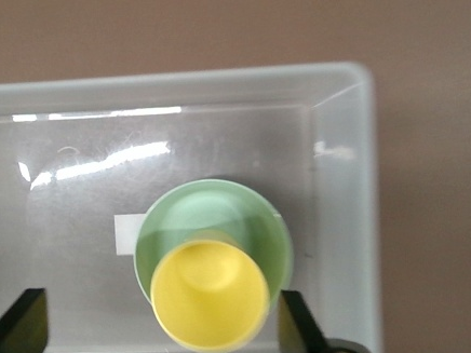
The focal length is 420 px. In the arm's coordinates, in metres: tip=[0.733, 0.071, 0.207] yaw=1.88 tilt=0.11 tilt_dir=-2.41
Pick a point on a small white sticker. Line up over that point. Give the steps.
Small white sticker: pixel (126, 225)
Spot straight below the gripper: (183, 249)
Offset right in the image ≈ -0.053 m
Offset up in the image ≈ 0.009 m
Image right, in the arm's axes = (cos(yaw), sin(yaw)) = (cos(1.88), sin(1.88)) = (-0.304, 0.953)
Image up, in the arm's axes = (-sin(yaw), cos(yaw)) = (-0.953, -0.304)
Move = offset right * image right + offset up * image up = -0.053 * (-0.304, 0.953) + 0.009 * (-0.953, -0.304) = (0.008, -0.053) m
Goal = tip + move = (0.733, 0.071) + (0.008, -0.053) = (0.741, 0.018) m
Length of the move = sqrt(0.008^2 + (-0.053)^2) = 0.054 m
Lined up to begin with (within 0.02 m)? 0.054 >= 0.02, so no
